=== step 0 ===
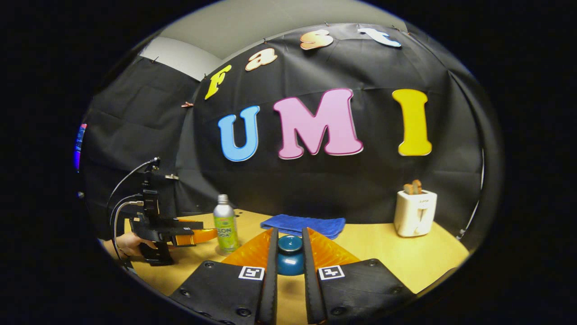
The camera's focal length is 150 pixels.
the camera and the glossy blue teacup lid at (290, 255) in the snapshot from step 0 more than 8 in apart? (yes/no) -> No
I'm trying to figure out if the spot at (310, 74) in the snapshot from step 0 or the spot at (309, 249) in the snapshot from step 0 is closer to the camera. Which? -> The spot at (309, 249) in the snapshot from step 0
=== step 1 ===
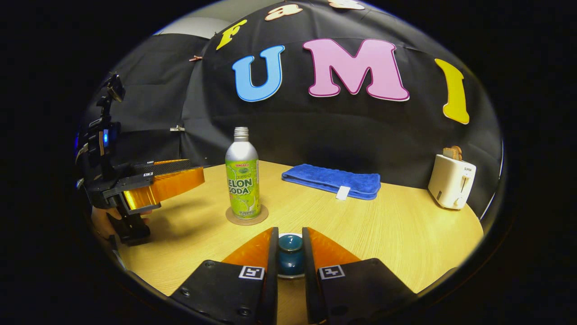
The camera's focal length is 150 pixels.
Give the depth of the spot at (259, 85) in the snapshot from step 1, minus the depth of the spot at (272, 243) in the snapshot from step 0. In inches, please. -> 19.6 in
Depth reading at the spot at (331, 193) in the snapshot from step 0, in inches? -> 24.0 in
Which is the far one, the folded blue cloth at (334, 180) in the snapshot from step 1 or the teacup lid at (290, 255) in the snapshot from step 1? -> The folded blue cloth
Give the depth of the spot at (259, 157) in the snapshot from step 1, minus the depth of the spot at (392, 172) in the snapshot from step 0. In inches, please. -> 13.6 in
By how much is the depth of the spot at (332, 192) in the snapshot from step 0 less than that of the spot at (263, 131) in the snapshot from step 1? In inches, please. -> 4.1 in
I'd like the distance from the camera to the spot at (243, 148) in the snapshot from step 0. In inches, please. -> 31.4 in
